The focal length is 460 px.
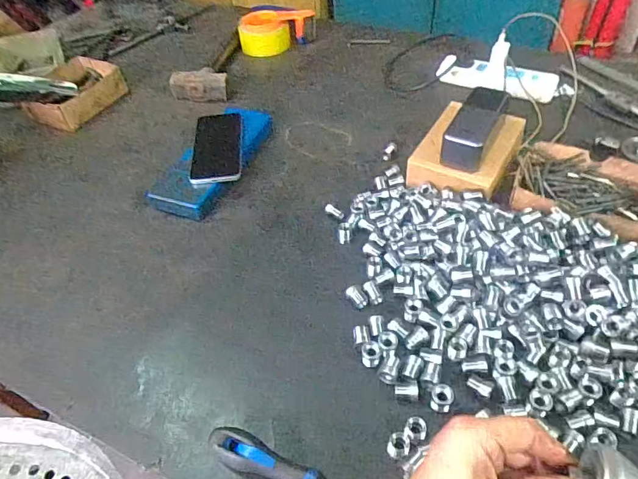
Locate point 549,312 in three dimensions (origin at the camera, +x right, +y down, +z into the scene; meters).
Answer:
(0.245, 0.077, 0.489)

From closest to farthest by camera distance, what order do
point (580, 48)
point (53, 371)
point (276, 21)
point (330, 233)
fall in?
1. point (53, 371)
2. point (330, 233)
3. point (276, 21)
4. point (580, 48)

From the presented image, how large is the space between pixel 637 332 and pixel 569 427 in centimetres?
13.3

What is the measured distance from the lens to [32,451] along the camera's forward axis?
1.648 feet

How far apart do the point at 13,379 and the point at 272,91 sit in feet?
2.060

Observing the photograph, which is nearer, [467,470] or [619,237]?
[467,470]

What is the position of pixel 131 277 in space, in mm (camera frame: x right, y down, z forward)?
(-245, 49, 603)

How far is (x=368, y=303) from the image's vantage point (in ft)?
1.766

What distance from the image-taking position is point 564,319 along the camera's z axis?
1.575 ft

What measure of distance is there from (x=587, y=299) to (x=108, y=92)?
2.950 ft

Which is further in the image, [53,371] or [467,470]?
[53,371]

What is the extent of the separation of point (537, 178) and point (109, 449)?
0.614m

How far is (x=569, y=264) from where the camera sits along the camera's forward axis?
0.518 metres

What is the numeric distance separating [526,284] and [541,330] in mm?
56

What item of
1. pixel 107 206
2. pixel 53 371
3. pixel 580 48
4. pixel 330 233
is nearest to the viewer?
pixel 53 371

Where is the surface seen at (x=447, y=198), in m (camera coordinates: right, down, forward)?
(0.166, -0.052, 0.595)

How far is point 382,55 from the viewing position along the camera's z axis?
0.978 metres

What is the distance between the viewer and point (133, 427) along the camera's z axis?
1.532 feet

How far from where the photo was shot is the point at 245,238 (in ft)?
2.119

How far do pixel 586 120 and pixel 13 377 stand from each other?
904mm

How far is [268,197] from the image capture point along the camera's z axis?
27.18 inches

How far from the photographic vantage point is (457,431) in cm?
26.5

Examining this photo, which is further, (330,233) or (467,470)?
(330,233)
